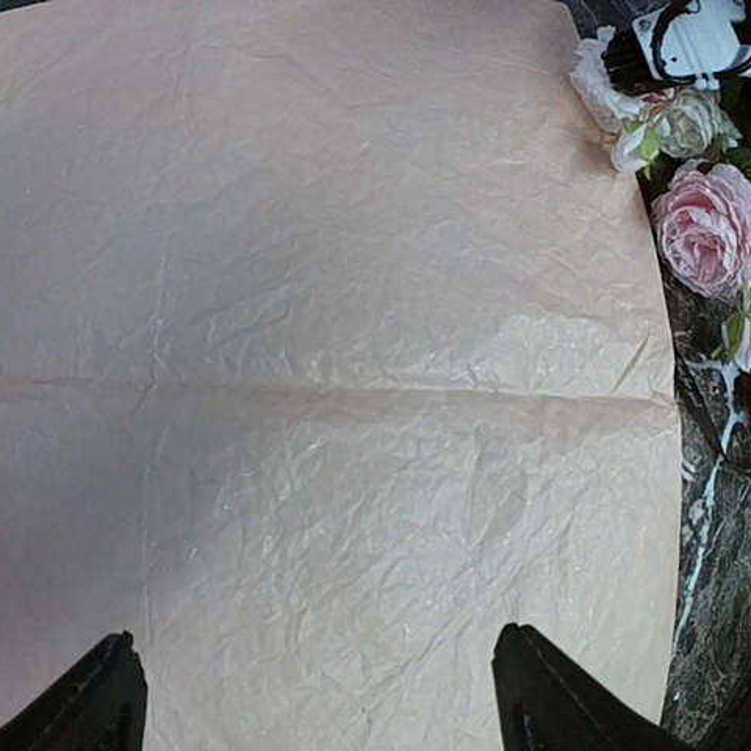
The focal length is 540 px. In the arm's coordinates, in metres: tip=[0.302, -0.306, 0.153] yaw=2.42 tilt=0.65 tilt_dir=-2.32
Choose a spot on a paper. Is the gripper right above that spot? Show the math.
Paper: at (247, 332)
Where the gripper would land: (314, 573)
Error right in the picture ≈ -0.028 m
Error up in the picture ≈ 0.110 m
Picture right, in the arm's axes = (cos(yaw), sin(yaw)) = (cos(2.42), sin(2.42)) = (-0.751, 0.661)
Picture up, in the arm's axes = (-sin(yaw), cos(yaw)) = (-0.661, -0.751)
Move = error right × picture right + error up × picture up = -0.028 × (-0.751, 0.661) + 0.110 × (-0.661, -0.751) = (-0.052, -0.101) m
New position = tip + move = (0.302, -0.306) + (-0.052, -0.101) = (0.250, -0.407) m
Distance to move = √((-0.052)² + (-0.101)²) = 0.114 m
Lined up (within 0.02 m)? 0.114 ≥ 0.02, so no
